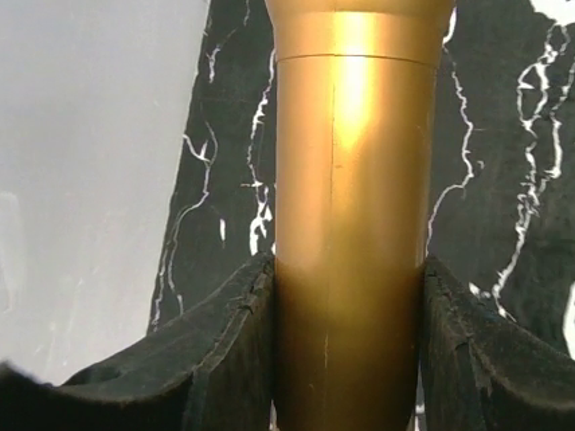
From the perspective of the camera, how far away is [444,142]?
0.234m

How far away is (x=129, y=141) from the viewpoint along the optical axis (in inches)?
12.17

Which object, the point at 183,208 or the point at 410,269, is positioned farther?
the point at 183,208

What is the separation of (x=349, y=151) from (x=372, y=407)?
5.1 centimetres

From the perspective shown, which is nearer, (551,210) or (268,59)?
(551,210)

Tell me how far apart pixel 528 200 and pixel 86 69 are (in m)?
0.210

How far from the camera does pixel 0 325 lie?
271 mm

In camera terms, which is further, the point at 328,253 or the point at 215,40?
the point at 215,40

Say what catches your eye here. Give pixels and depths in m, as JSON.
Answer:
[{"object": "gold microphone", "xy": [356, 70], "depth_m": 0.105}]

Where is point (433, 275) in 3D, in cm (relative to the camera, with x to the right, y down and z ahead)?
(3.1, 1.3, 12.0)

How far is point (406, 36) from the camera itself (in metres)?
0.105

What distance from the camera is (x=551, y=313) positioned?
20.7cm

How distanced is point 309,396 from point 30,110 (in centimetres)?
20.7

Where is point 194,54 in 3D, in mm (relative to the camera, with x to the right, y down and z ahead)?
(-49, -86, 315)

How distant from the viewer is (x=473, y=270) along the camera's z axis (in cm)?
22.4

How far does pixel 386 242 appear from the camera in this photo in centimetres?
11.1

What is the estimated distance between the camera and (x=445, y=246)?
0.231 m

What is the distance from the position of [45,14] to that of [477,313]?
9.52 inches
